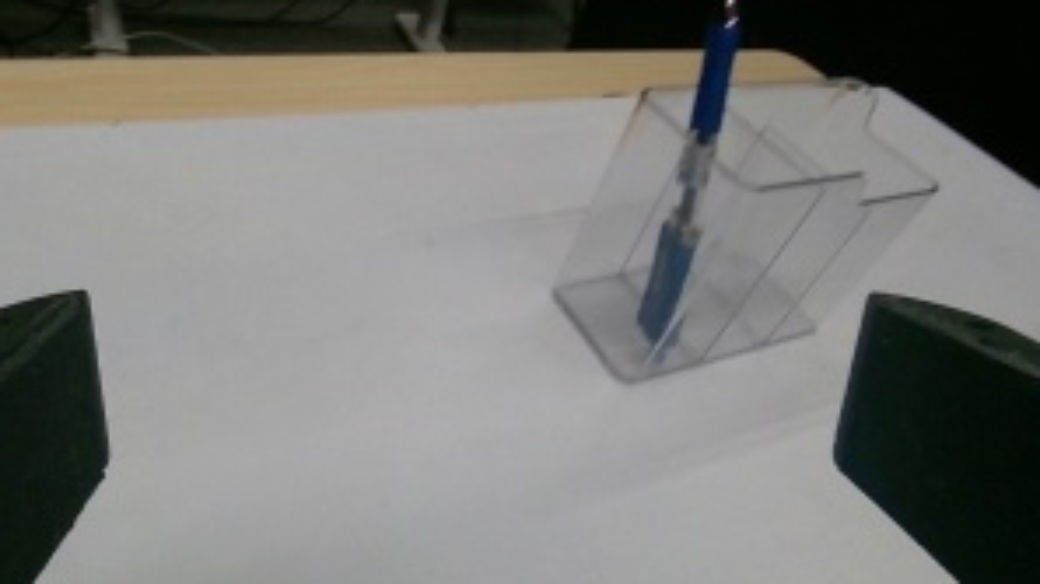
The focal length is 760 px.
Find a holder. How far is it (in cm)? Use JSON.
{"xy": [814, 197], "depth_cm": 26.2}
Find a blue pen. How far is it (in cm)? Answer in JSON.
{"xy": [681, 232], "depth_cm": 27.2}
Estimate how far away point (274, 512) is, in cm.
24.1
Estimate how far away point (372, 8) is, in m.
2.018
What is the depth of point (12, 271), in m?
0.290
